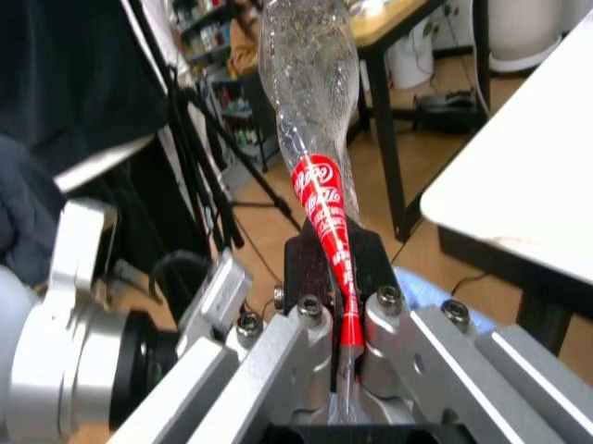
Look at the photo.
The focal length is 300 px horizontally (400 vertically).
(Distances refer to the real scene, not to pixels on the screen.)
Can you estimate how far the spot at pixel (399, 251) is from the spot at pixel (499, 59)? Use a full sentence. The Euclidean distance from the spot at pixel (499, 59) to the spot at pixel (399, 251) measures 140.1 cm.
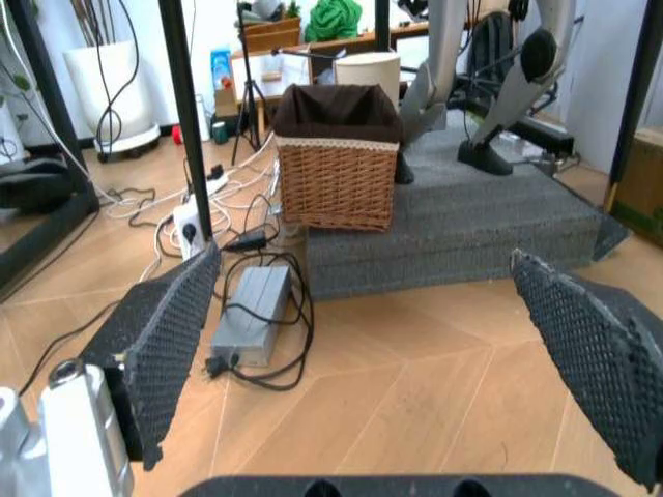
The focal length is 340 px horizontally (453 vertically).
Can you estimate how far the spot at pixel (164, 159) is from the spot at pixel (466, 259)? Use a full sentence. The Euclidean distance from the spot at pixel (466, 259) to the spot at pixel (164, 159) measures 182.7 cm.
